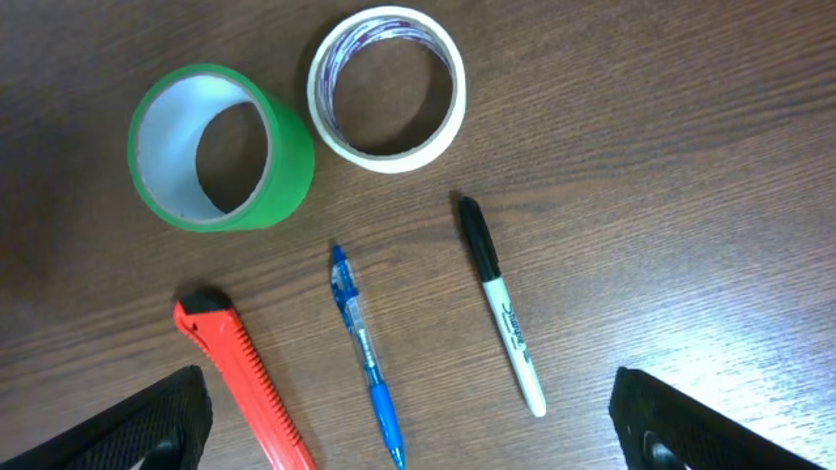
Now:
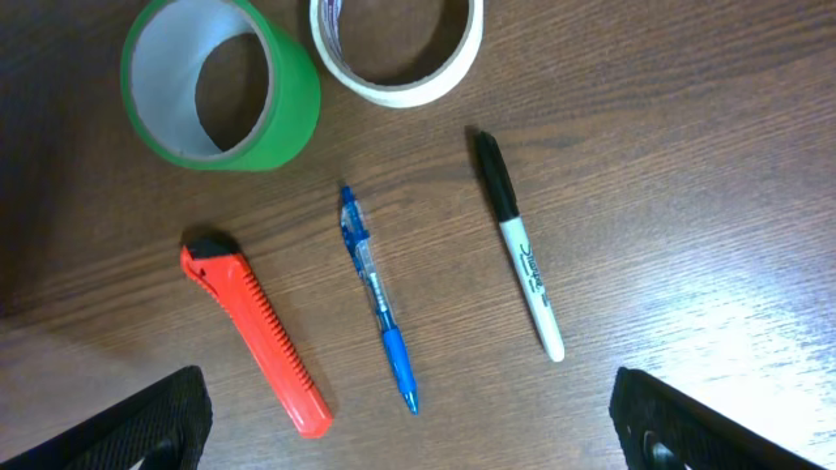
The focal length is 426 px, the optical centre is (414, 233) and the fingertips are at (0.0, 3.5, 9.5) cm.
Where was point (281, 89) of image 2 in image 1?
[278, 158]
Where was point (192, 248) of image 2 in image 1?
[185, 303]
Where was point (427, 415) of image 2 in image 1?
out of view
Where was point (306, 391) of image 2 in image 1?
[293, 446]
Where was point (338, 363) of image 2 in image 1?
[326, 418]
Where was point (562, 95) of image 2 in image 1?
[539, 165]
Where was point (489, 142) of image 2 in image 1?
[472, 206]
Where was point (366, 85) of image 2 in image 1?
[357, 154]
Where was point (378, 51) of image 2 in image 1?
[368, 122]
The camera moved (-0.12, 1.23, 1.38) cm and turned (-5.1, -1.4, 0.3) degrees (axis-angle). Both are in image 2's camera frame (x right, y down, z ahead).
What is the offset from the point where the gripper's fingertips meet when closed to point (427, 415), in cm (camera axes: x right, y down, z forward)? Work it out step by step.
Match in image 1: out of view, so can't triangulate
Estimated depth ≈ 26.5 cm
Right of the camera = (x - centre x) * depth / focal length = (427 - 414) * 26.5 / 426 = 0.8 cm
Down from the camera = (y - centre y) * depth / focal length = (415 - 233) * 26.5 / 426 = 11.3 cm
From the fingertips = (right, down, depth) - fingertips = (0.8, 11.3, 26.5) - (0.0, 3.5, 9.5) = (0.8, 7.8, 17.0) cm
Between the fingers? no
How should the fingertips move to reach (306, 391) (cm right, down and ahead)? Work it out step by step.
Match in image 1: (293, 446)
Lens distortion: small
With the camera's turn undone = (293, 446) rotated by (5.1, 1.4, -0.3) degrees = (310, 400)
Shift in y = 400 - 391 = 9 px, too small to triangulate
Estimated depth ≈ 26.8 cm
Right of the camera = (x - centre x) * depth / focal length = (306 - 414) * 26.8 / 426 = -6.8 cm
Down from the camera = (y - centre y) * depth / focal length = (391 - 233) * 26.8 / 426 = 9.9 cm
From the fingertips = (right, down, depth) - fingertips = (-6.8, 9.9, 26.8) - (0.0, 3.5, 9.5) = (-6.8, 6.4, 17.3) cm
Between the fingers? no
